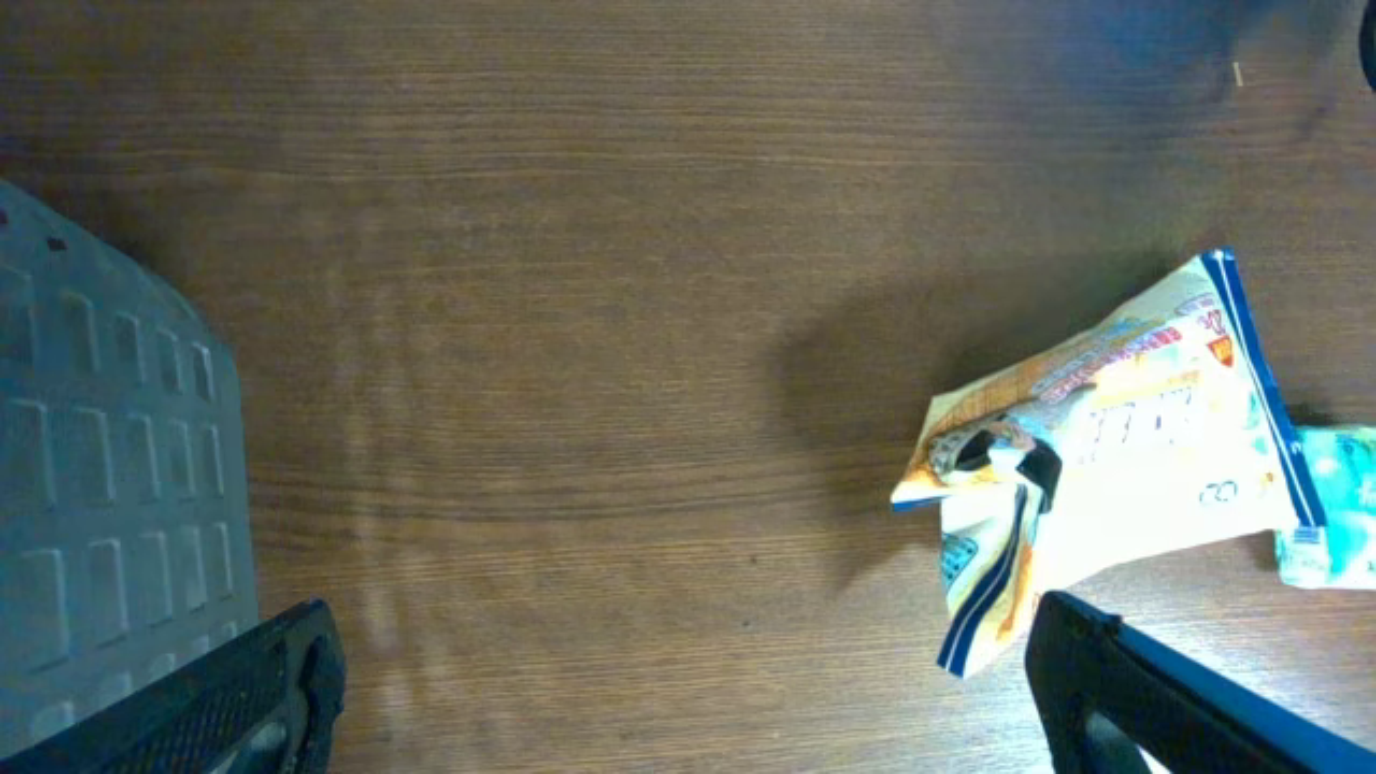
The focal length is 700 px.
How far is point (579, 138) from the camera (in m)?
0.339
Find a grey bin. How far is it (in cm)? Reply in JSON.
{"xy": [125, 551], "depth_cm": 21.3}
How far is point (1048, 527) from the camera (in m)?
0.268
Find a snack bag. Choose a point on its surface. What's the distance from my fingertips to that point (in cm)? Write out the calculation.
Where the fingertips would meet: at (683, 635), depth ≈ 9.5 cm
Snack bag: at (1110, 454), depth ≈ 29.7 cm
Ahead = object depth - fingertip depth = 29.7 - 9.5 = 20.2 cm
Right of the fingertips ≈ 18.1 cm
Down from the fingertips ≈ -0.5 cm
Total distance = sqrt(ahead^2 + right^2 + down^2) = sqrt(20.2^2 + 18.1^2 + (-0.5)^2) = 27.1 cm
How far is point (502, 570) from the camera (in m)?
0.313
